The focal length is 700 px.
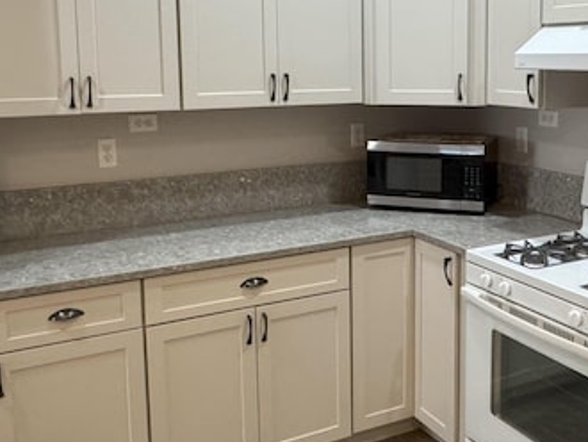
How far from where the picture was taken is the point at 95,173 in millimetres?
2819

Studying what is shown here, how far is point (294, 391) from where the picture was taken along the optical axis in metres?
2.64

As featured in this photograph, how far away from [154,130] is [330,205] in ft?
2.69

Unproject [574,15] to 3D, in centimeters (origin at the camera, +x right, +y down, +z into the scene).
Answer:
(93, -68, 218)

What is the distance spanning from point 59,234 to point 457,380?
1.57m

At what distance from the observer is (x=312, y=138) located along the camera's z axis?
3.15 metres

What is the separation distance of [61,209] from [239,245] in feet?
2.38

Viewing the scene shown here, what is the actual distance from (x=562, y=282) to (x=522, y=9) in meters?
1.04

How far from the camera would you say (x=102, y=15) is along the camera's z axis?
240cm

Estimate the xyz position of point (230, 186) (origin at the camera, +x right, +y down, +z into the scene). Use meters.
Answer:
(-0.26, -0.15, 3.00)

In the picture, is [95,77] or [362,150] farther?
[362,150]

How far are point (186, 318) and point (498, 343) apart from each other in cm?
102

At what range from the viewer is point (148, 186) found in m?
2.87

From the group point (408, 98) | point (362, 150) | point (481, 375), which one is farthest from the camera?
point (362, 150)

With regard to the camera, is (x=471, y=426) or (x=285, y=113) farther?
(x=285, y=113)

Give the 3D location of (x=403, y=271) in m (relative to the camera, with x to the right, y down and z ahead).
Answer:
(0.43, 0.19, 2.70)

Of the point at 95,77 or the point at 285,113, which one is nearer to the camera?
the point at 95,77

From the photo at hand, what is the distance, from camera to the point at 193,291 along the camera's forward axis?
7.88 feet

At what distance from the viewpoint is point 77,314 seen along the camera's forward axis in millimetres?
2279

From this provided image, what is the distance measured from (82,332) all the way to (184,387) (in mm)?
393

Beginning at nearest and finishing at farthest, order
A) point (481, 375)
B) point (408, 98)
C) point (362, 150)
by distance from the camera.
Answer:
point (481, 375) < point (408, 98) < point (362, 150)

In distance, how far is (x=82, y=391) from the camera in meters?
2.34

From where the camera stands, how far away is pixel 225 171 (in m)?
2.99
